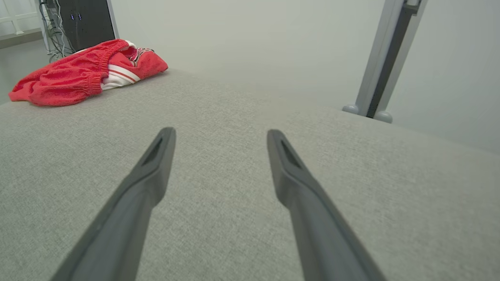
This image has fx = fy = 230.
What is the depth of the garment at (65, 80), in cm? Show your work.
True size ≈ 27.5 cm
Edge pixels: (12, 100), (152, 50)
Apparent size = √((152 - 12)² + (100 - 50)²) = 149 px
Depth = focal length × true size / apparent size = 230 × 27.5 / 149 = 42.4 cm
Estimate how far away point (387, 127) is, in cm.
32.4
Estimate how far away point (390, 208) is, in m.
0.199
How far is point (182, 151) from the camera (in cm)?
26.8
